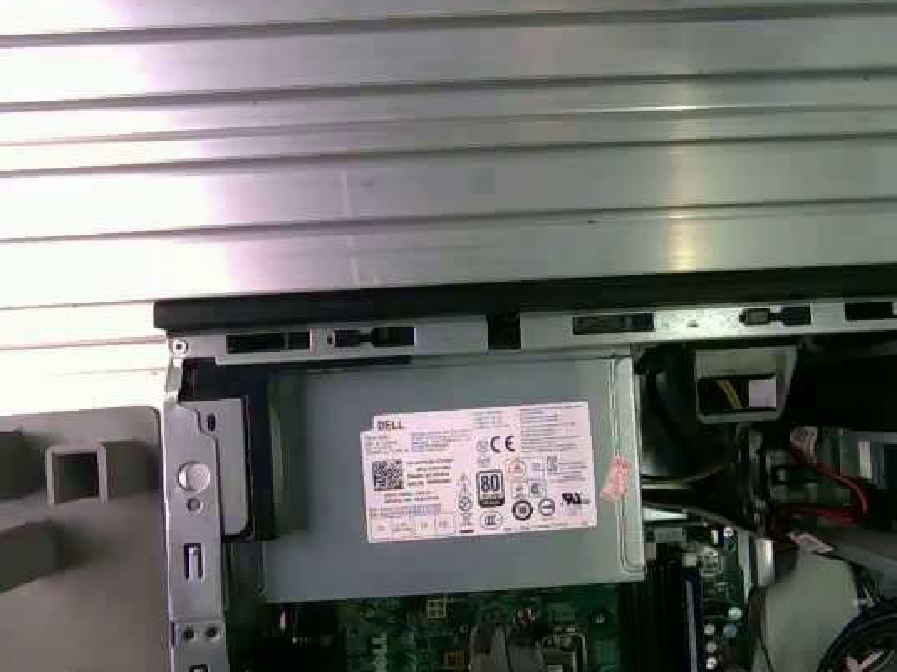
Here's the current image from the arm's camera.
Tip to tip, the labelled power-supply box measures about 121mm.
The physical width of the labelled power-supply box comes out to 77mm.
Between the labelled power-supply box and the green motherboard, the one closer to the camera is the labelled power-supply box.
